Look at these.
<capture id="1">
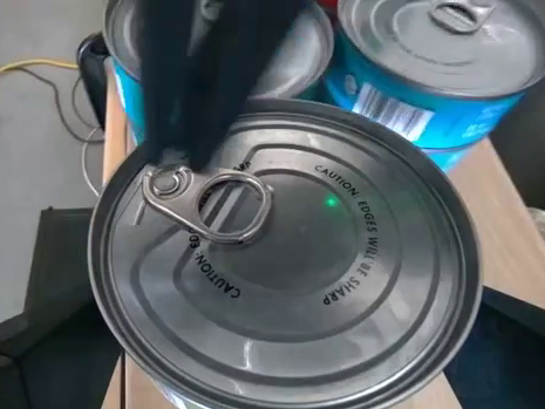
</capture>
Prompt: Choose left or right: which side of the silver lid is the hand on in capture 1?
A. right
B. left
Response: B. left

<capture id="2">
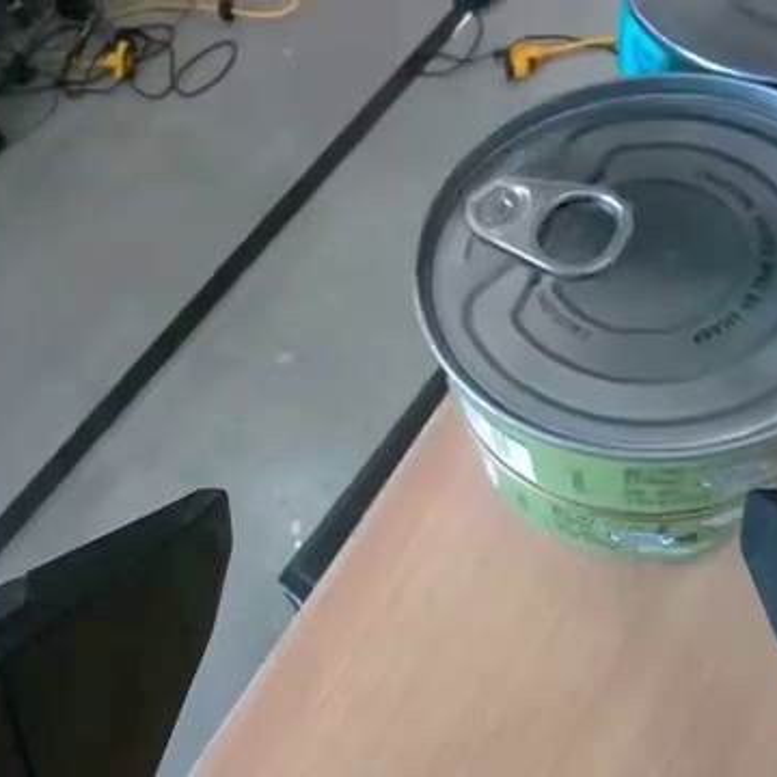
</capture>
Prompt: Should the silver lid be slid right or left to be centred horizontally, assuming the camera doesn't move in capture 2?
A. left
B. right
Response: A. left

